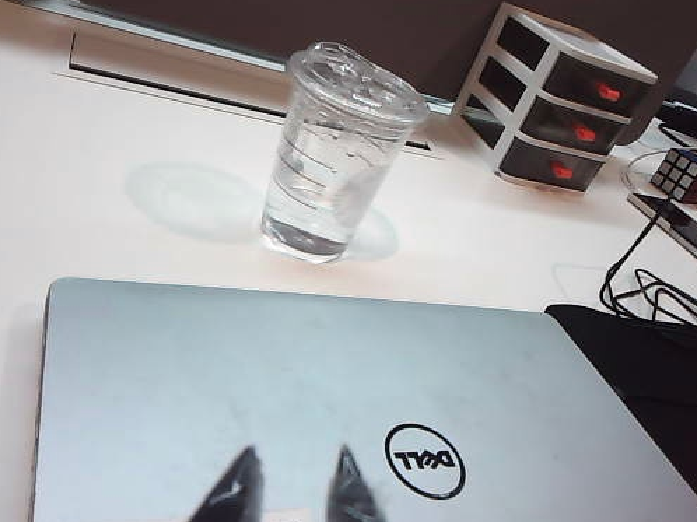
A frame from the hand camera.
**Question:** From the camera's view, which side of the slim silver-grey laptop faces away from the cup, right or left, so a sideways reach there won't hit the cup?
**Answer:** right

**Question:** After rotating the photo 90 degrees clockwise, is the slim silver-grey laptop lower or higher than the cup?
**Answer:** lower

